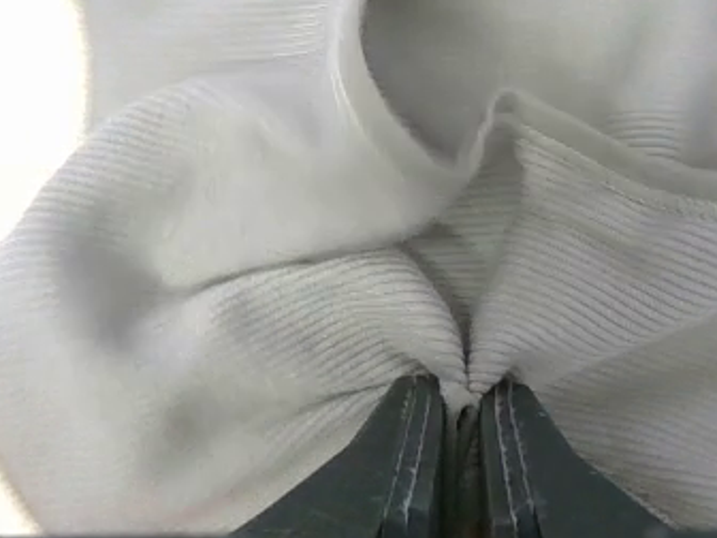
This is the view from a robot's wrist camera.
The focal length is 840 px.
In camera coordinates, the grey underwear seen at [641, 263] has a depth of 5.9 in.
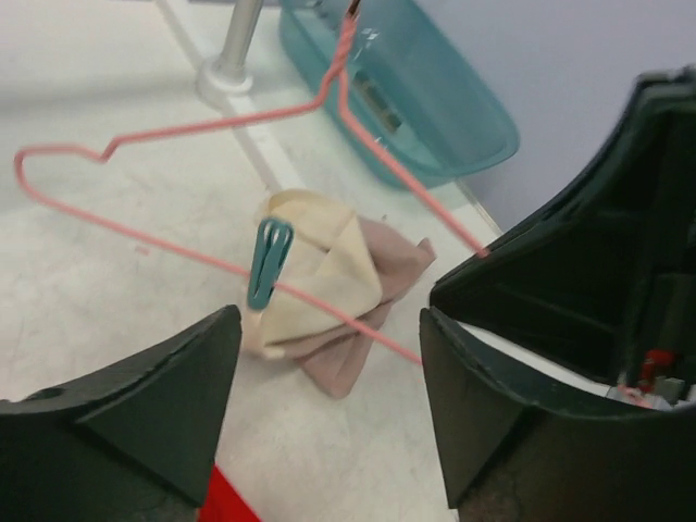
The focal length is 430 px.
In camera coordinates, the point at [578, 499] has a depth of 2.2 in.
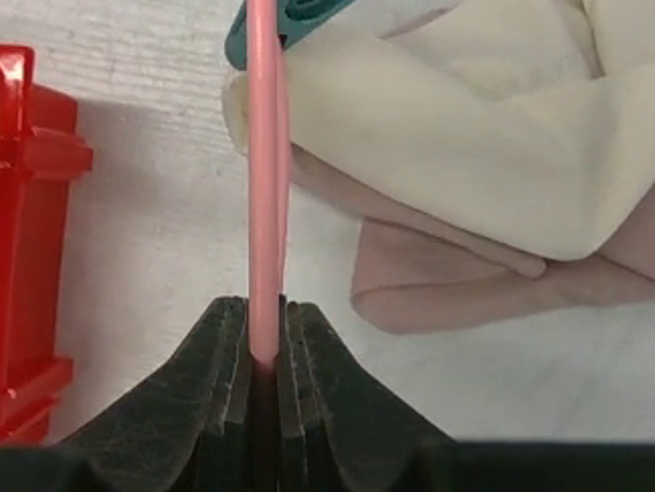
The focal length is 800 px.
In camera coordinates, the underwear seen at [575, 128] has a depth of 11.5 in.
